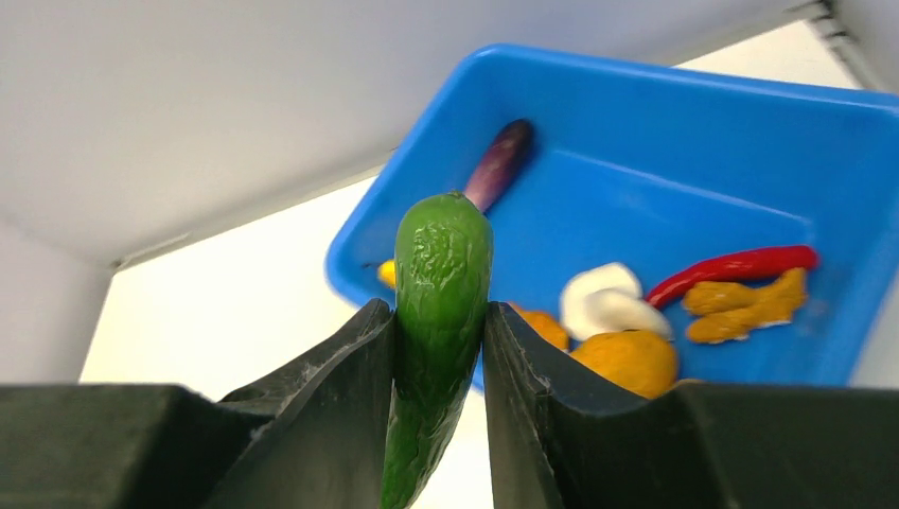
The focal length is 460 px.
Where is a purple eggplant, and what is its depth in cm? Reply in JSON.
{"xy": [497, 170], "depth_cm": 51.9}
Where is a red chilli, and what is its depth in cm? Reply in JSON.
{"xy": [759, 264], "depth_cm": 37.0}
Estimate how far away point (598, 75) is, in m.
0.417
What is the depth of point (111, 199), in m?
0.712
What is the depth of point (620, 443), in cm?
4.5
